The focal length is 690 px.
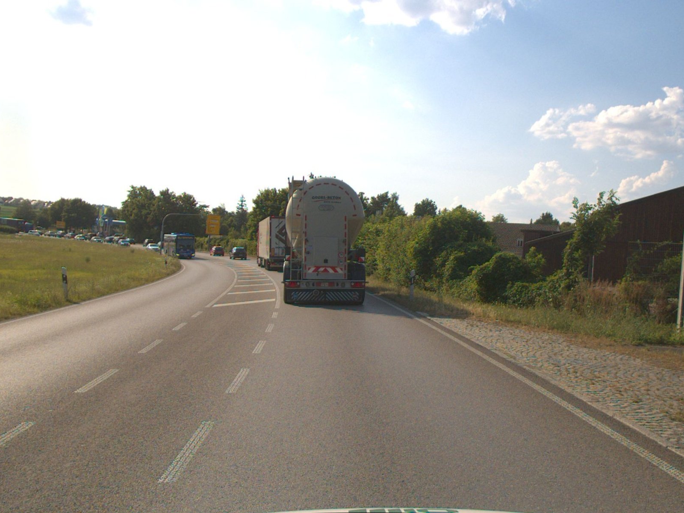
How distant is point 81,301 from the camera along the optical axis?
71.3ft

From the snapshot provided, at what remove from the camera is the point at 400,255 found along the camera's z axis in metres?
33.0

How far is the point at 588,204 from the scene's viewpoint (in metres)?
19.3

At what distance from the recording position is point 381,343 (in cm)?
1215

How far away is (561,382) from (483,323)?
25.4ft

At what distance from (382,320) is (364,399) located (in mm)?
9051

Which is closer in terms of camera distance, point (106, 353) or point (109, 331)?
point (106, 353)

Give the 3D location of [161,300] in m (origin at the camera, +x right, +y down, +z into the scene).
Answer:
(-5.71, 1.33, 22.08)

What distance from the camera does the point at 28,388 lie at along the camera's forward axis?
25.8 feet

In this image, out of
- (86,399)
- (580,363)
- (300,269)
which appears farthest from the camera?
(300,269)

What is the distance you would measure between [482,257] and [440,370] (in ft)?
63.5

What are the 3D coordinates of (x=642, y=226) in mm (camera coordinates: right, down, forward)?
(20918, -1955, 47277)

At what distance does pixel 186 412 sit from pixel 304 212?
1444cm

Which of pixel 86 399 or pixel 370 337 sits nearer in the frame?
pixel 86 399

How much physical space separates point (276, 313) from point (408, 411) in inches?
433

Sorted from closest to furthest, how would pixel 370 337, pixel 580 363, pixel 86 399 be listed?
pixel 86 399 < pixel 580 363 < pixel 370 337

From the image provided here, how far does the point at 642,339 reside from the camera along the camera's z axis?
48.4 feet

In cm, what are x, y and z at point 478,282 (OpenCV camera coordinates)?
(466, 85, 2346)

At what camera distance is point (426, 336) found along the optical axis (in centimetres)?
1348

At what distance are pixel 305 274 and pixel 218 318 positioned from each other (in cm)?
497

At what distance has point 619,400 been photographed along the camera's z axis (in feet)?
24.8

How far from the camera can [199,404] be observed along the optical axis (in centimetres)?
700

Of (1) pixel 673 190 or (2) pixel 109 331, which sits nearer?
(2) pixel 109 331
